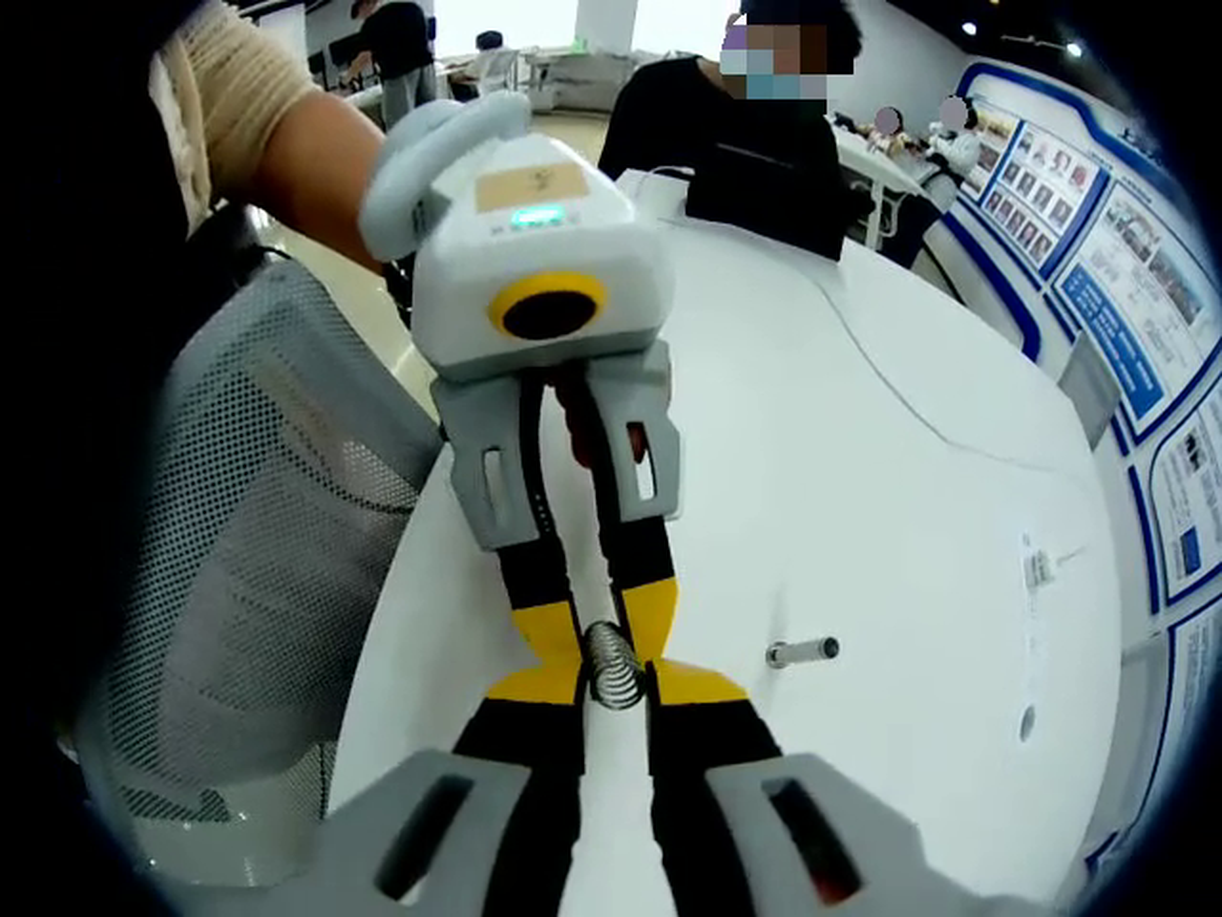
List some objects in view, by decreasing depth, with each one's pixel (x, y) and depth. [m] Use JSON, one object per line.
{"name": "black laptop", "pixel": [758, 193], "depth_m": 0.386}
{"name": "metal cylinder", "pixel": [781, 654], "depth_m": 0.200}

